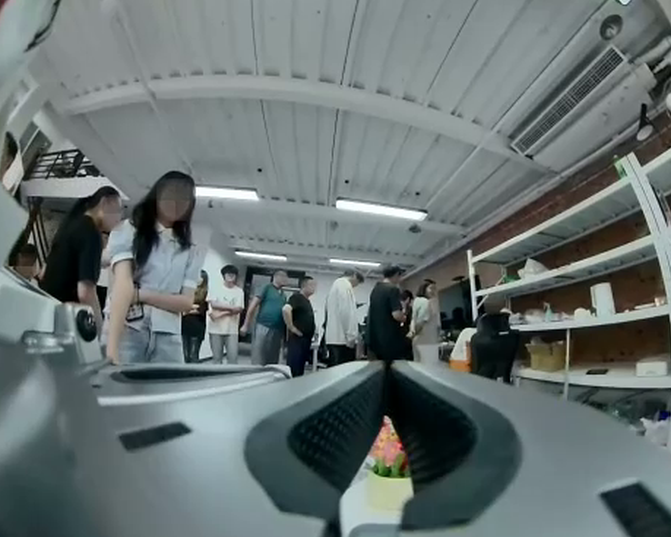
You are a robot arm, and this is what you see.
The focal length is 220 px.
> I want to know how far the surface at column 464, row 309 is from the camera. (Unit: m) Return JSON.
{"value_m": 3.18}
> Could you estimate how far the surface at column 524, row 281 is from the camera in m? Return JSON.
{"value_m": 1.68}
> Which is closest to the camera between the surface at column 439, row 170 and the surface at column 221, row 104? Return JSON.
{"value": "surface at column 221, row 104"}
